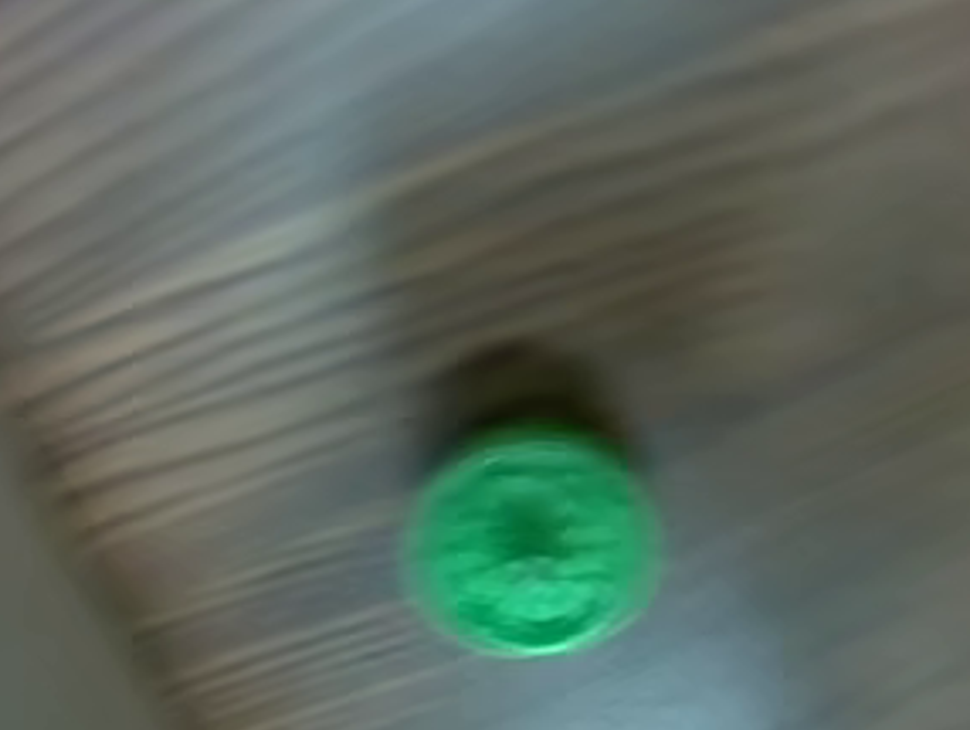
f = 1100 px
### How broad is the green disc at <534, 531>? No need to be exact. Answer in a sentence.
To grasp the green disc at <534, 531>, the gripper must open about 2 in.

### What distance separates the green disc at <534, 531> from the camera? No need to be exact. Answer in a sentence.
The distance between the lens and the green disc at <534, 531> is 9 in.

